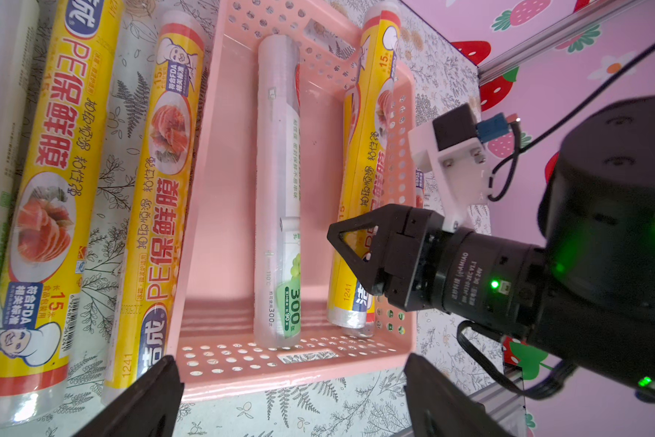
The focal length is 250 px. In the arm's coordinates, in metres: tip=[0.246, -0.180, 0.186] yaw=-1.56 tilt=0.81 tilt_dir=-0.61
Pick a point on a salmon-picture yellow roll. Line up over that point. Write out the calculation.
Salmon-picture yellow roll: at (50, 192)
Going straight down, the gripper lands at: (203, 305)
Error right in the picture ≈ -0.109 m
Error up in the picture ≈ 0.081 m
Picture right, in the arm's axes = (cos(yaw), sin(yaw)) = (cos(-1.56), sin(-1.56)) = (0.011, -1.000)
Picture up, in the arm's axes = (-sin(yaw), cos(yaw)) = (1.000, 0.011)
Move = error right · picture right + error up · picture up = -0.109 · (0.011, -1.000) + 0.081 · (1.000, 0.011) = (0.080, 0.110) m
New position = tip + move = (0.246, -0.180) + (0.080, 0.110) = (0.326, -0.070) m
Distance to move = √(0.080² + 0.110²) = 0.136 m
Lined up before moving (within 0.02 m)? 0.136 ≥ 0.02, so no
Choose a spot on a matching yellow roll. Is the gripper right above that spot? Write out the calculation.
Matching yellow roll: at (165, 185)
Going straight down, the gripper lands at: (203, 305)
Error right in the picture ≈ -0.042 m
Error up in the picture ≈ 0.095 m
Picture right, in the arm's axes = (cos(yaw), sin(yaw)) = (cos(-1.56), sin(-1.56)) = (0.011, -1.000)
Picture up, in the arm's axes = (-sin(yaw), cos(yaw)) = (1.000, 0.011)
Move = error right · picture right + error up · picture up = -0.042 · (0.011, -1.000) + 0.095 · (1.000, 0.011) = (0.095, 0.043) m
New position = tip + move = (0.246, -0.180) + (0.095, 0.043) = (0.341, -0.137) m
Distance to move = √(0.095² + 0.043²) = 0.104 m
Lined up (within 0.02 m)? 0.104 ≥ 0.02, so no
